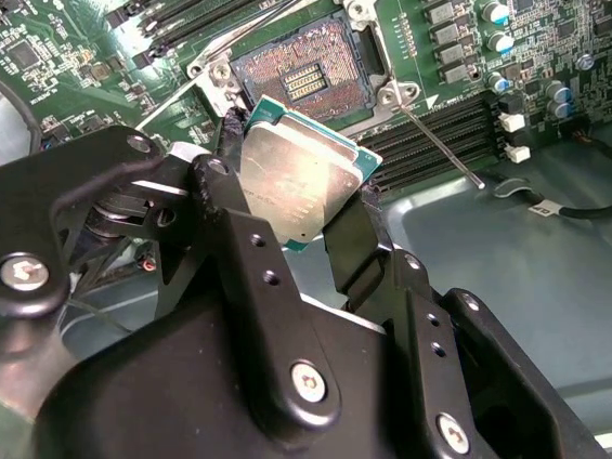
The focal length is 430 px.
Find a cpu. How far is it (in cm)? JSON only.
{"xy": [300, 181], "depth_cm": 14.6}
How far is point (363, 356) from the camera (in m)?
0.082
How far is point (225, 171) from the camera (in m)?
0.119
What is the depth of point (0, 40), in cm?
20.7
